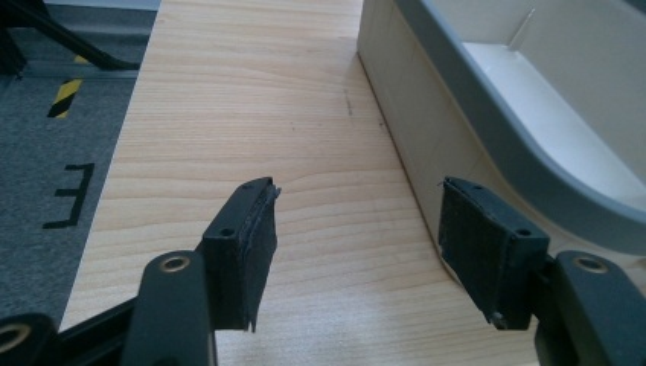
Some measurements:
Estimate the depth separation of the point at x=639, y=195 relative to the point at x=459, y=104. Give it in cm. Answer: 9.0 cm.
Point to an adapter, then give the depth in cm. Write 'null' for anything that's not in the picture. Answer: null
Find the depth of the bin wall at pixel x=427, y=115. Give it in cm. Write 'null' for anything that's not in the picture. Answer: 17.3 cm.
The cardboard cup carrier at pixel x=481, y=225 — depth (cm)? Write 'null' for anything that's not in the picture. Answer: null
Which is the more distant of the point at x=264, y=67 and the point at x=357, y=316? Answer: The point at x=264, y=67.
